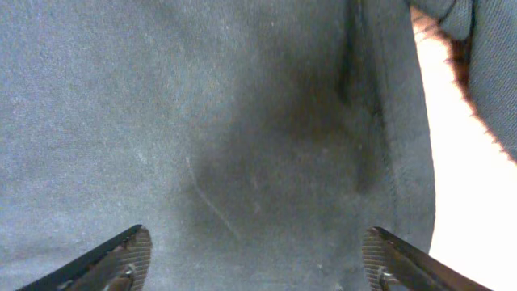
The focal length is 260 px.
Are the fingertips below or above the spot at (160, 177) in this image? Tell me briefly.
In the image, the fingertips are below the spot at (160, 177).

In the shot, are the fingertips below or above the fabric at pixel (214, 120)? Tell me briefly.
The fingertips appear below the fabric at pixel (214, 120) in the shot.

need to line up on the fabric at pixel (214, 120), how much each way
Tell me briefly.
Just 0.020 m left and 0.029 m up.

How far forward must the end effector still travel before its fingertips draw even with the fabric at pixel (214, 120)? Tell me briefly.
Estimated 0.048 m.

